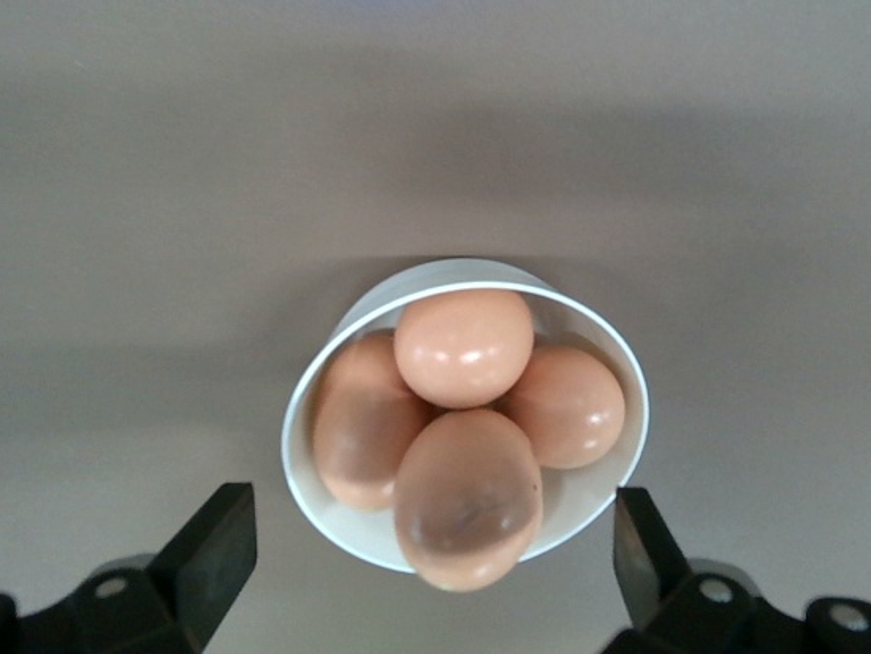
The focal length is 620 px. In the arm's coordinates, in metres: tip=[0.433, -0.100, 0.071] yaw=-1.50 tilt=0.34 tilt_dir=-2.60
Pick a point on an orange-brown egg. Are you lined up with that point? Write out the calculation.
Orange-brown egg: at (369, 417)
Spot straight below the gripper: (440, 499)
Error right in the image ≈ -0.018 m
Error up in the image ≈ 0.005 m
Image right, in the arm's axes = (cos(yaw), sin(yaw)) = (cos(-1.50), sin(-1.50)) = (0.071, -0.997)
Image up, in the arm's axes = (-sin(yaw), cos(yaw)) = (0.997, 0.071)
Move = error right × image right + error up × image up = -0.018 × (0.071, -0.997) + 0.005 × (0.997, 0.071) = (0.004, 0.018) m
New position = tip + move = (0.433, -0.100) + (0.004, 0.018) = (0.437, -0.082) m
Distance to move = √(0.004² + 0.018²) = 0.018 m
Lined up (within 0.02 m)? 0.018 < 0.02, so yes
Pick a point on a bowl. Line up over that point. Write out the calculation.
Bowl: at (577, 494)
Spot straight below the gripper: (440, 499)
Error right in the image ≈ 0.051 m
Error up in the image ≈ -0.039 m
Image right, in the arm's axes = (cos(yaw), sin(yaw)) = (cos(-1.50), sin(-1.50)) = (0.071, -0.997)
Image up, in the arm's axes = (-sin(yaw), cos(yaw)) = (0.997, 0.071)
Move = error right × image right + error up × image up = 0.051 × (0.071, -0.997) + (-0.039) × (0.997, 0.071) = (-0.035, -0.054) m
New position = tip + move = (0.433, -0.100) + (-0.035, -0.054) = (0.398, -0.154) m
Distance to move = √((-0.035)² + (-0.054)²) = 0.064 m
Lined up before moving (within 0.02 m)? 0.064 ≥ 0.02, so no
